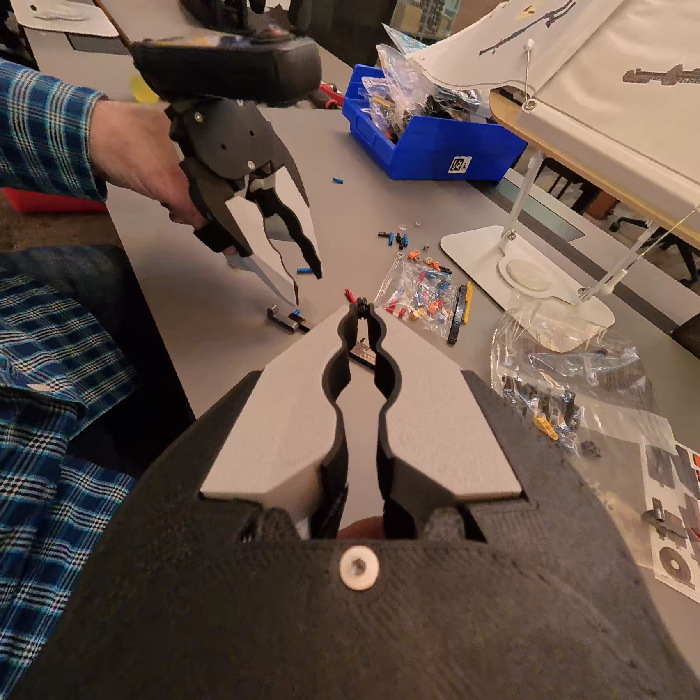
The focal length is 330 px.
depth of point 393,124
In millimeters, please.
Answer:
547 mm
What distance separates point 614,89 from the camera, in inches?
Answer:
11.9 in
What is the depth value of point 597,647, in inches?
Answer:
1.7 in
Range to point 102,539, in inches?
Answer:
2.3 in
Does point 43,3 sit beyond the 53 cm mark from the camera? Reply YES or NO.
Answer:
YES
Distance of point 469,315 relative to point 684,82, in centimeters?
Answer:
27.8 cm
